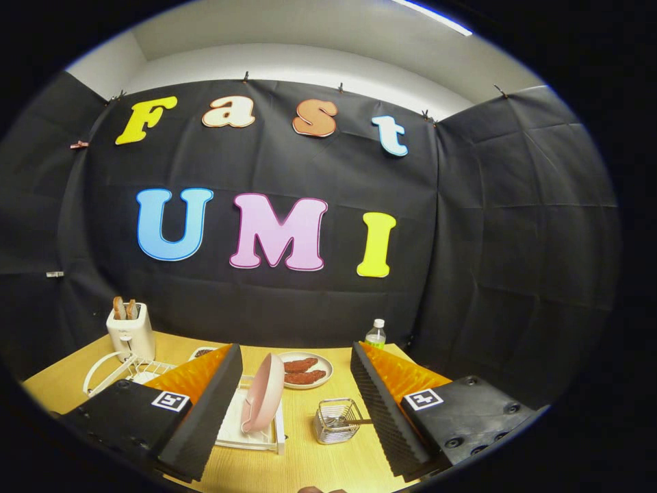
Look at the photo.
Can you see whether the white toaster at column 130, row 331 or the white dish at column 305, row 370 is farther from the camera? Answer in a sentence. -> Out of the white toaster at column 130, row 331 and the white dish at column 305, row 370, the one further from the camera is the white dish.
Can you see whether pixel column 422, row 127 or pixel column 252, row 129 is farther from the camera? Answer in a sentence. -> Out of pixel column 422, row 127 and pixel column 252, row 129, the one further from the camera is pixel column 422, row 127.
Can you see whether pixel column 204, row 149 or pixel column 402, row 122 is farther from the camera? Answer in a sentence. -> Out of pixel column 204, row 149 and pixel column 402, row 122, the one further from the camera is pixel column 402, row 122.
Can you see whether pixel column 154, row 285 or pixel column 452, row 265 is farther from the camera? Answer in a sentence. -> Out of pixel column 154, row 285 and pixel column 452, row 265, the one further from the camera is pixel column 452, row 265.
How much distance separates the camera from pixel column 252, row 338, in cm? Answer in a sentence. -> The depth of pixel column 252, row 338 is 76.9 cm.
